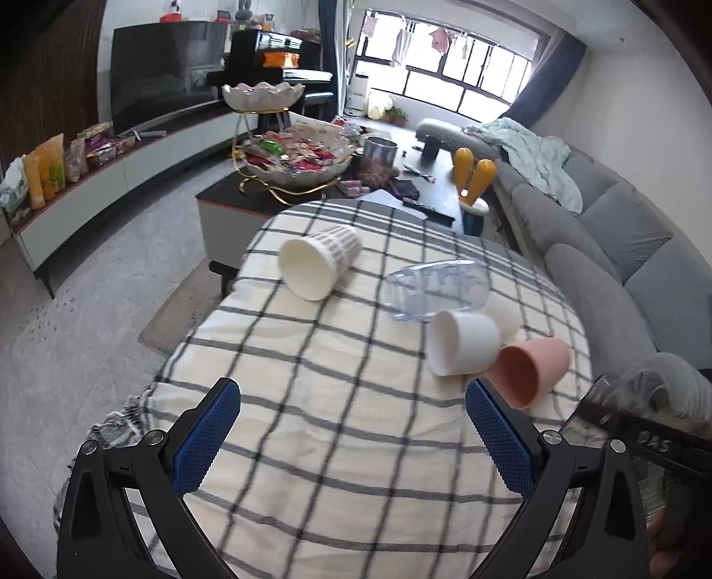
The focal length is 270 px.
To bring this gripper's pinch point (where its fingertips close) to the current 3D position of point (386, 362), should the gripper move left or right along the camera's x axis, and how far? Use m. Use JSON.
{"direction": "right", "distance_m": 0.036}

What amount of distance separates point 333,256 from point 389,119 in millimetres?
4567

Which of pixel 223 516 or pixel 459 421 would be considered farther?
pixel 459 421

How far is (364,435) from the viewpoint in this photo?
223mm

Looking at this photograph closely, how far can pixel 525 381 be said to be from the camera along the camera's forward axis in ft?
0.88

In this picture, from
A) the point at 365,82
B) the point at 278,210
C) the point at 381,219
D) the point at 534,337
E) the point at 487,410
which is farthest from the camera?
the point at 365,82

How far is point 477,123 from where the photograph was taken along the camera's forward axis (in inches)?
132.70

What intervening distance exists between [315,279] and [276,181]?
0.39m

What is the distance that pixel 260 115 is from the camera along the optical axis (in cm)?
177.8

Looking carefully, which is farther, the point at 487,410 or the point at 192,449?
the point at 487,410

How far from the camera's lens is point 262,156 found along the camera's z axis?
0.56 meters

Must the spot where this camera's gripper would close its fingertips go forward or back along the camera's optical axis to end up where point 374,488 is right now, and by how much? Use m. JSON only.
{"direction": "forward", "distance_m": 0.060}

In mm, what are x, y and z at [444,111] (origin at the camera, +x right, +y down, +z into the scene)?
(1459, -3059, 3408)

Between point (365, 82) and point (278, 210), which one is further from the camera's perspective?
point (365, 82)

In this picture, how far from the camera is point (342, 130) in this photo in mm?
676

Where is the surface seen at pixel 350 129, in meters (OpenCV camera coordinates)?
(-0.008, -0.698, 0.944)

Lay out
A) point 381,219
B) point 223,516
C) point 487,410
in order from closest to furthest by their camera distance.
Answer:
point 487,410 < point 223,516 < point 381,219

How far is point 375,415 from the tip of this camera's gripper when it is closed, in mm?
129

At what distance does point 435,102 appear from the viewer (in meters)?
3.36

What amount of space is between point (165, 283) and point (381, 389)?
1.00 m

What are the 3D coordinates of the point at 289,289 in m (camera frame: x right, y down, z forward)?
(-0.075, -0.016, 0.318)

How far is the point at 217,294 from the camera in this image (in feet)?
2.95

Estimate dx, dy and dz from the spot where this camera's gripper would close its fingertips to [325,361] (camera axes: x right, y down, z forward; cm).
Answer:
(-2.6, 2.3, 13.5)

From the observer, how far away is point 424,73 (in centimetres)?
303.2

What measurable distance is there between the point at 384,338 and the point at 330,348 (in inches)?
2.46

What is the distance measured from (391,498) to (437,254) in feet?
1.18

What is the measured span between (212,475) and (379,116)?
4741 mm
